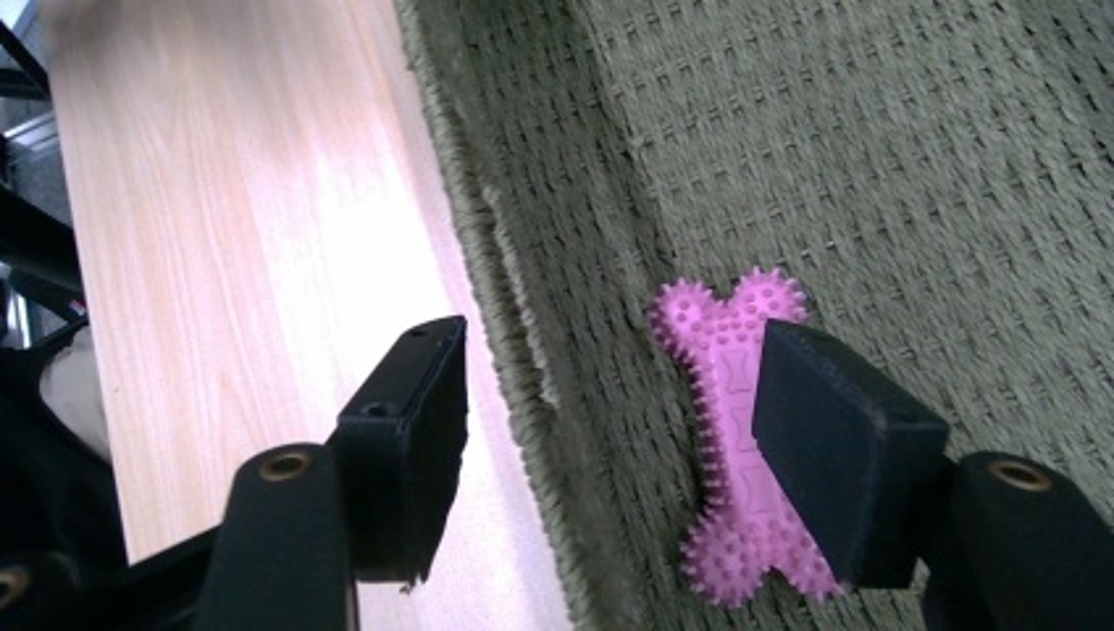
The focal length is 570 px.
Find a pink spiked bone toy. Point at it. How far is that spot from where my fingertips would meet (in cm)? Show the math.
Where the fingertips would meet: at (601, 348), depth ~ 11.2 cm
Pink spiked bone toy: at (747, 532), depth ~ 19.1 cm
Ahead = object depth - fingertip depth = 19.1 - 11.2 = 7.9 cm
Right of the fingertips ~ 5.5 cm
Down from the fingertips ~ 6.6 cm
Straight-line distance = sqrt(ahead**2 + right**2 + down**2) = sqrt(7.9**2 + 5.5**2 + 6.6**2) = 11.7 cm
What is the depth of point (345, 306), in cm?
27.6
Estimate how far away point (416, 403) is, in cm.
7.5
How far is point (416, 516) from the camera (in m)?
0.074
